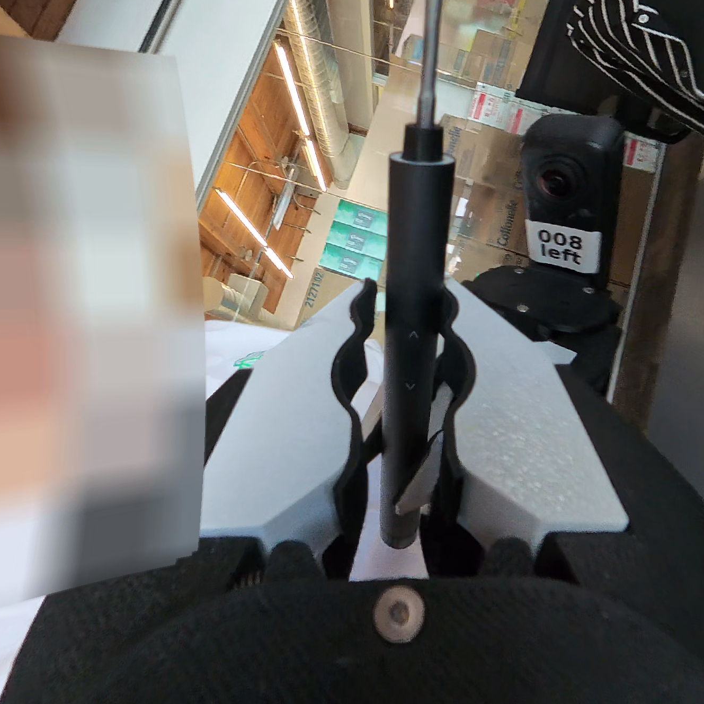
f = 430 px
Prompt: Tell me the distance between the camera and the spot at pixel (378,402).
Response: 17.3cm

Prompt: Can you estimate how far the spot at pixel (675,416) is from the spot at pixel (274,473)?
Response: 13.0cm

Prompt: what depth is the spot at pixel (675,416) at
Response: 12.9cm

Prompt: How far is the spot at pixel (284,122) away from the spot at pixel (314,661)?
Response: 553.8cm

Prompt: Okay, how far behind the spot at pixel (314,661) does the spot at pixel (274,473) sit?
Response: 2.5cm

Prompt: Is it more than 190cm from the camera to the spot at pixel (284,122)?
Response: yes

Prompt: Report the depth value at the spot at pixel (307,110).
Response: 450.7cm

Prompt: Is the spot at pixel (346,63) more than 700cm from where the picture was taken?
Response: no

